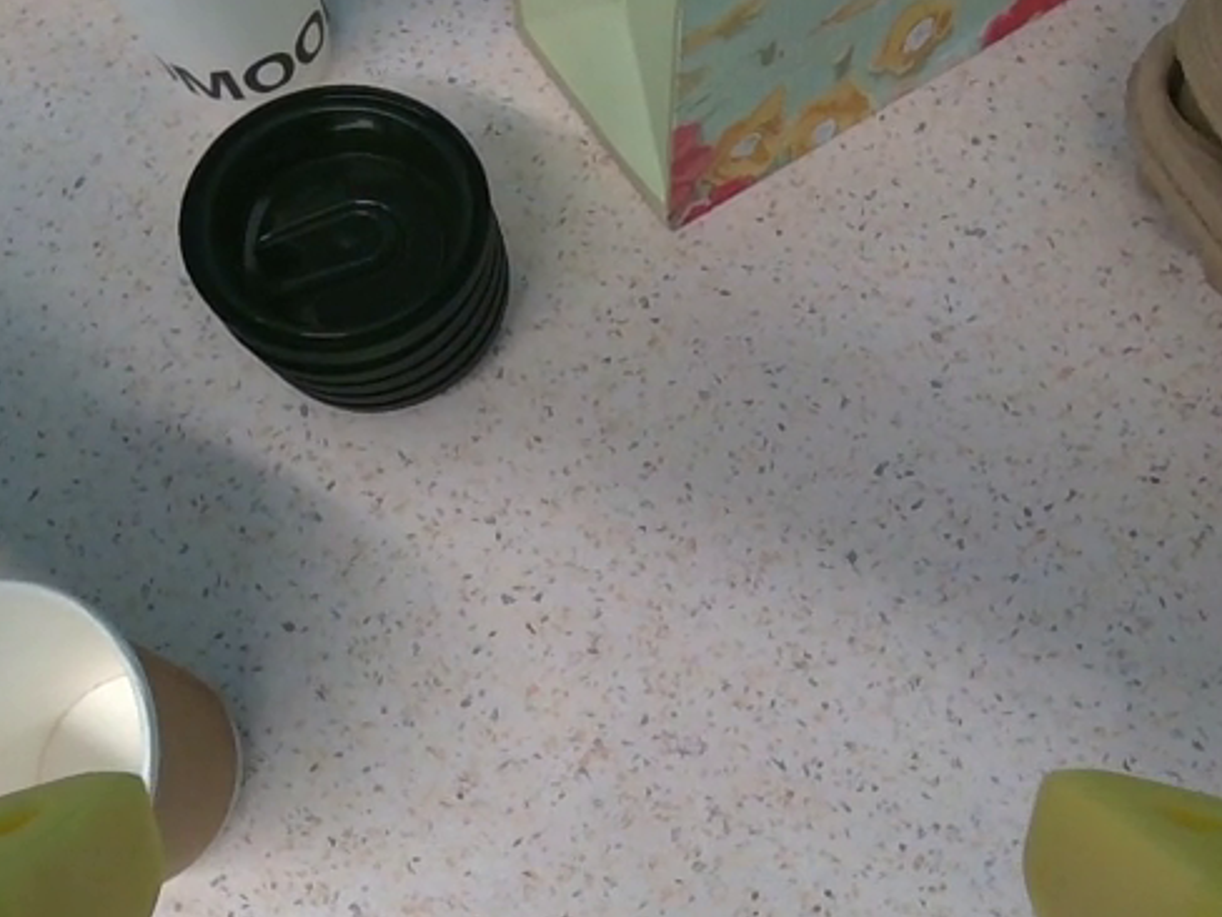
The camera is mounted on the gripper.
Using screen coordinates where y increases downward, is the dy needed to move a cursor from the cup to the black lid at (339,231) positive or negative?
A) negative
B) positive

A

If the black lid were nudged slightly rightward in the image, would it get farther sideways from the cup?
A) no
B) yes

B

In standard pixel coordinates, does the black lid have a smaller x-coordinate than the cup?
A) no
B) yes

A

